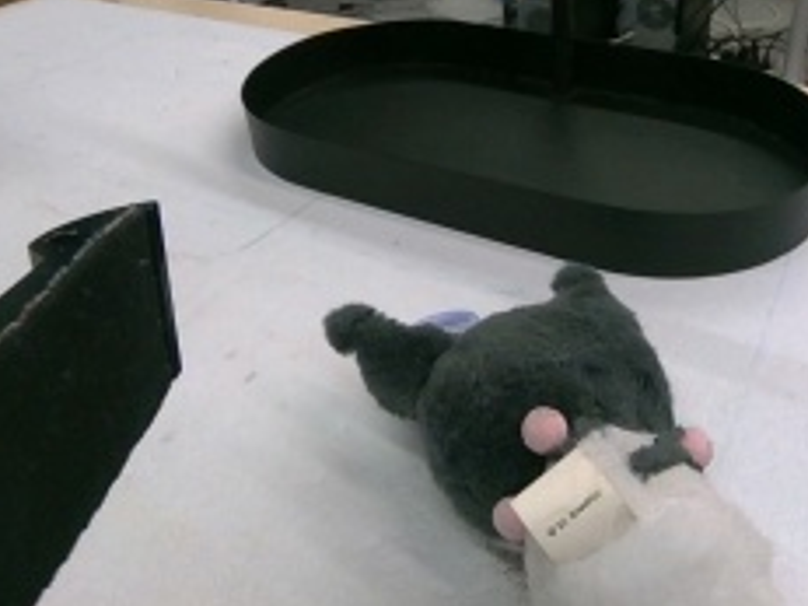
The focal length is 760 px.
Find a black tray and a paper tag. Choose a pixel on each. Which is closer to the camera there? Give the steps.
Black tray: at (645, 173), depth ≈ 35.6 cm
Paper tag: at (571, 506), depth ≈ 13.9 cm
Compare the depths: 13.9 < 35.6
Closer to the camera: paper tag
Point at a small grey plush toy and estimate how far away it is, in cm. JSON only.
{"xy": [557, 355], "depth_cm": 18.2}
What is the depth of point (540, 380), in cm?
17.5
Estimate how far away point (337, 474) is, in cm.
22.1
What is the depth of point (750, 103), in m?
0.381
